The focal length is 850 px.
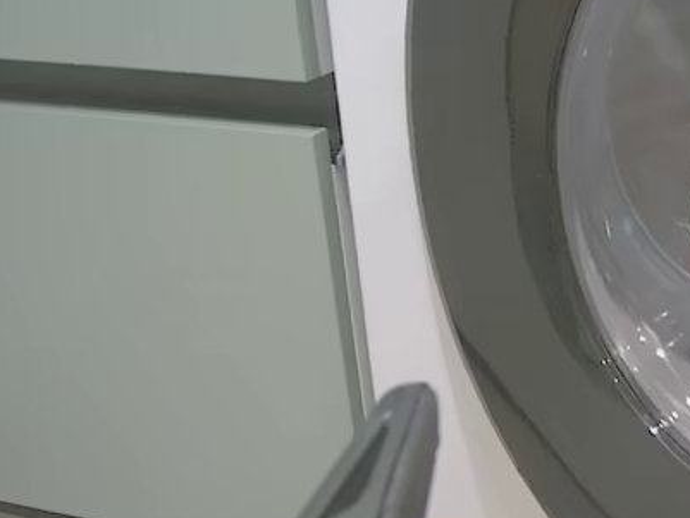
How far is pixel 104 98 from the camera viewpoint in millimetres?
650

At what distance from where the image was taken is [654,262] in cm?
50.8

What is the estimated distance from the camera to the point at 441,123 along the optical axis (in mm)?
484

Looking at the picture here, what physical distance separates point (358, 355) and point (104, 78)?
0.247 meters

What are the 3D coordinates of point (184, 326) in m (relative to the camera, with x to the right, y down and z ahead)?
(-0.114, 0.051, 0.706)

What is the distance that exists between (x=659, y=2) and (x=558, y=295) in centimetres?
17.8

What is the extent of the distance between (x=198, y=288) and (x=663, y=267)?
34.0 centimetres

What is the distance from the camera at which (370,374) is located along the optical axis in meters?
0.642

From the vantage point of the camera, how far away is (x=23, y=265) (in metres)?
0.759

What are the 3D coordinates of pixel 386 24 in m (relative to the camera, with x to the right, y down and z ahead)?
(0.024, -0.132, 0.504)

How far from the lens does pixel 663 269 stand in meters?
0.508

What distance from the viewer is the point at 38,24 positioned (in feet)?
2.068

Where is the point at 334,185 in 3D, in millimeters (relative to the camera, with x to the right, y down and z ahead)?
(-5, -48, 585)

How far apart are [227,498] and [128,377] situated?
131 mm

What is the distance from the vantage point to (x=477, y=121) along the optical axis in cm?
47.6

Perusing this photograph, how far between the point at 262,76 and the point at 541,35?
18.7 cm

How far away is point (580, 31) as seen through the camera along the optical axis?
451 millimetres
